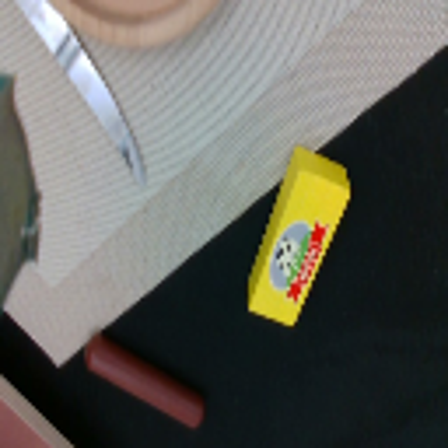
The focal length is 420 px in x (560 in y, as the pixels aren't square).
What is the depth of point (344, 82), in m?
0.246
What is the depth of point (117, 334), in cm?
33.1
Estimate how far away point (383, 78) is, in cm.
24.5
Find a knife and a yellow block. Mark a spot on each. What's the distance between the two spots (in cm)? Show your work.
Knife: pixel (50, 22), depth ≈ 23.4 cm
Yellow block: pixel (313, 197), depth ≈ 25.5 cm
Offset across the image ≈ 16.3 cm
Depth offset = 25.5 − 23.4 = 2.1 cm
Distance = √(offset across the image² + depth offset²) = √(16.3² + 2.1²) = 16.4 cm
